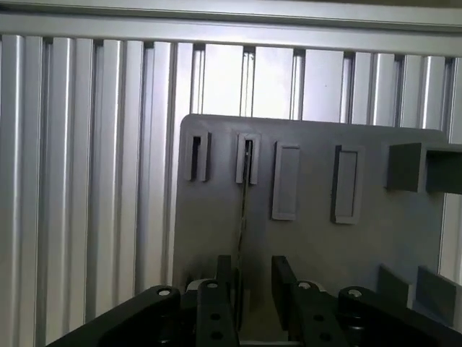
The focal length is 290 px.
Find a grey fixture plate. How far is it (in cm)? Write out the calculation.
Position in the image: (393, 231)
Edge pixels: (175, 223), (439, 240)
Size in pixels = sqrt((439 - 175)^2 + (240 - 223)^2) = 265 px
Actual size: about 20.8 cm
Distance from the camera = focal length * actual size / size in pixels = 290 * 20.8 / 265 = 22.8 cm
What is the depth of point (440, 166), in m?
0.205
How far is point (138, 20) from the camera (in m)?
0.226
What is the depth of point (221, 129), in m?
0.218
